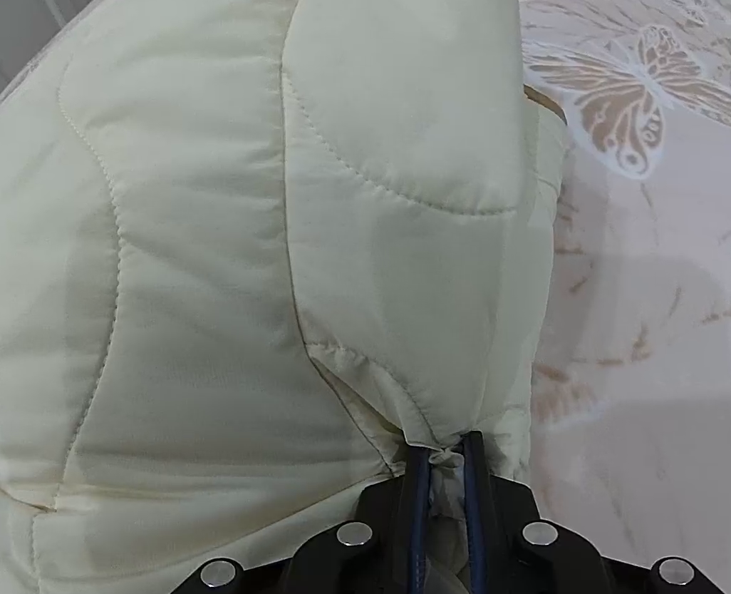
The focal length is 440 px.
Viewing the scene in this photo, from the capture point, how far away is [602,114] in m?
0.18

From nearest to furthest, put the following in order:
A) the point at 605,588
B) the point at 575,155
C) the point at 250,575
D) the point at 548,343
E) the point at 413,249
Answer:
the point at 605,588 → the point at 250,575 → the point at 413,249 → the point at 548,343 → the point at 575,155

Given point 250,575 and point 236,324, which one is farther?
point 236,324

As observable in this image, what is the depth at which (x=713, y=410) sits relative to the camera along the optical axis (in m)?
0.11

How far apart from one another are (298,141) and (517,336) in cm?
8.3

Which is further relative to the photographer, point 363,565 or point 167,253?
point 167,253

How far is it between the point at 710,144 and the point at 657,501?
0.581ft

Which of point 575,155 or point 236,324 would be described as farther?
point 575,155

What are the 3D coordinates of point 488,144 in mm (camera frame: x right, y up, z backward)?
(32, 43, -114)

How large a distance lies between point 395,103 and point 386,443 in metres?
0.10

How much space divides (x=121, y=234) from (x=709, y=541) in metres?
0.21

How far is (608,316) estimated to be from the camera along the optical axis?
135 millimetres

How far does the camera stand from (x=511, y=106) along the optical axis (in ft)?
0.40

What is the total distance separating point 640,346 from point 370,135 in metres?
0.11

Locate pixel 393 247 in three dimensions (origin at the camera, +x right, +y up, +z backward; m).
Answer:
(0.007, 0.012, -0.110)

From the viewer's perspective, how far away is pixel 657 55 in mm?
202

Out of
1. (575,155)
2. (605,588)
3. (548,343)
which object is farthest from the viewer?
(575,155)

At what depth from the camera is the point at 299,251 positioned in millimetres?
116

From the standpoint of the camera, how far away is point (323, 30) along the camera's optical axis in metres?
0.13

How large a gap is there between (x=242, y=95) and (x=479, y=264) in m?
0.09

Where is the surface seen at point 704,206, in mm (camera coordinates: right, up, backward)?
(143, 44, -147)

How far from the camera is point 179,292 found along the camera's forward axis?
0.12 m

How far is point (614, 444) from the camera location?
115 mm
